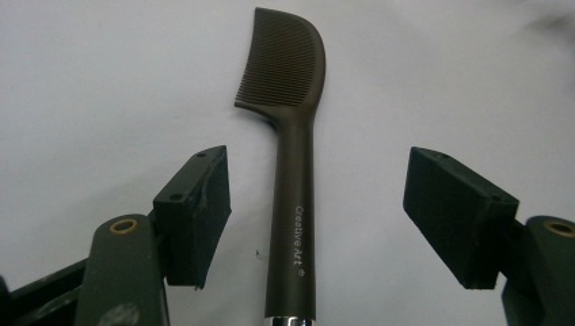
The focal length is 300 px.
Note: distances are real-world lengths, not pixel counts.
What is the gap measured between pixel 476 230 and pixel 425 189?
0.023 m

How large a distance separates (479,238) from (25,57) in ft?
0.706

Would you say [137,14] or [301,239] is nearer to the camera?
[301,239]

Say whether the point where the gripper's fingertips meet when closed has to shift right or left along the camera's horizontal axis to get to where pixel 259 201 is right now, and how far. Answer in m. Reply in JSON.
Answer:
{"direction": "left", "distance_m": 0.024}

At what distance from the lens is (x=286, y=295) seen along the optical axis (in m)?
0.110

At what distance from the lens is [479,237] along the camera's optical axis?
0.070 metres

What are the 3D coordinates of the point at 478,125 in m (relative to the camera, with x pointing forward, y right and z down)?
(0.220, 0.143, -0.028)

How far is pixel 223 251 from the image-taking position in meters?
0.129

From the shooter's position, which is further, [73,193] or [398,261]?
[398,261]

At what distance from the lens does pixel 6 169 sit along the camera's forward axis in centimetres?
12.6

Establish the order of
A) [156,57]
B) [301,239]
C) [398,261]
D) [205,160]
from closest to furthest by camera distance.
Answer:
1. [205,160]
2. [301,239]
3. [398,261]
4. [156,57]

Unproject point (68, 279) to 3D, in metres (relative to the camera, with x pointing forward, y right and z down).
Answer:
(0.061, -0.046, 0.024)

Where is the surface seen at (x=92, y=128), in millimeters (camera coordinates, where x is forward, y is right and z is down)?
(144, -96, -17)

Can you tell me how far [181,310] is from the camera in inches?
4.50

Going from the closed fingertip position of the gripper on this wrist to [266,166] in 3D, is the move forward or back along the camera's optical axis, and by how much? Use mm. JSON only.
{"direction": "forward", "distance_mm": 45}

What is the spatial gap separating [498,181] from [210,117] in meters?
0.190

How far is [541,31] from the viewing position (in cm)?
33.5

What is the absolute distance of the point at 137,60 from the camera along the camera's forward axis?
17.2cm

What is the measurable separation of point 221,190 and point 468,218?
0.229 feet

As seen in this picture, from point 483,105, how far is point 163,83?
0.783 feet

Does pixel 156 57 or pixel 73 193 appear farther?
pixel 156 57

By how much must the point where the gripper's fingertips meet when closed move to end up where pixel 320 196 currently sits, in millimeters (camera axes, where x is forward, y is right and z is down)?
(44, 8, 15)

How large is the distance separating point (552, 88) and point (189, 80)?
32.6 cm

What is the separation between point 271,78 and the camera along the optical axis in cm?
18.7

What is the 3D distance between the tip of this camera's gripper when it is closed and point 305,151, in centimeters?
4.4

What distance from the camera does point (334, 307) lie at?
0.422ft

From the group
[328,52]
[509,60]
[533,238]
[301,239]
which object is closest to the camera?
[533,238]
